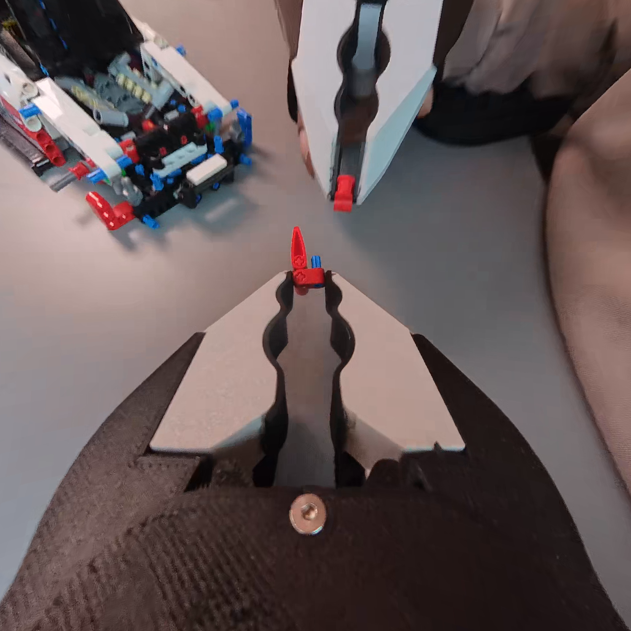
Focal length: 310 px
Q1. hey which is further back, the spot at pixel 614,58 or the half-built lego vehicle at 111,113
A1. Looks like the spot at pixel 614,58.

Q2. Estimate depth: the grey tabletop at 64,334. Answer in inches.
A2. Somewhere near 6.0 in.

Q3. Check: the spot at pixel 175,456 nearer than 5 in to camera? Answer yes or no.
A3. Yes

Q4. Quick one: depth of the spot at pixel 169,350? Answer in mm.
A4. The spot at pixel 169,350 sits about 158 mm away.

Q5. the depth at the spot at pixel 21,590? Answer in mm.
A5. Estimated at 46 mm.

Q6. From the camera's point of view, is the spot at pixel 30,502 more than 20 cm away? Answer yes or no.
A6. No

